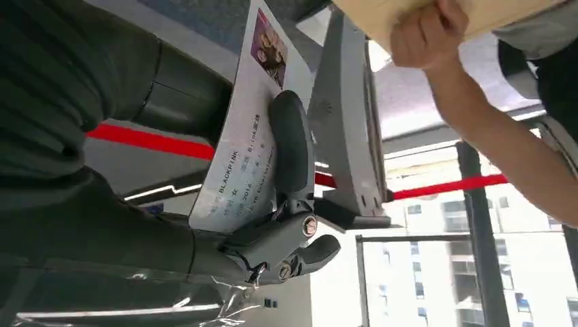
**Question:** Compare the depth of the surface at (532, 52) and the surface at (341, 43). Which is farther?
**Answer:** For the surface at (532, 52) versus the surface at (341, 43), the deeper object is the surface at (341, 43).

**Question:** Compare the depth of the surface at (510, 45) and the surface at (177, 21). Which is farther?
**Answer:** For the surface at (510, 45) versus the surface at (177, 21), the deeper object is the surface at (177, 21).

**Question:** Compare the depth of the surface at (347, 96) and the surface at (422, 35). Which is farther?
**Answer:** For the surface at (347, 96) versus the surface at (422, 35), the deeper object is the surface at (347, 96).

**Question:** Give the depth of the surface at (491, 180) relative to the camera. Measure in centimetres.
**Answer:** In camera coordinates, the surface at (491, 180) has a depth of 126 centimeters.

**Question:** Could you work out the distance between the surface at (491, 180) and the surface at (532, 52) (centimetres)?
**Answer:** The vector from the surface at (491, 180) to the surface at (532, 52) has a length of 71 centimeters.

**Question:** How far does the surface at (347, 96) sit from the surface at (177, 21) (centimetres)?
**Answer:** The distance from the surface at (177, 21) to the surface at (347, 96) is 96 centimeters.

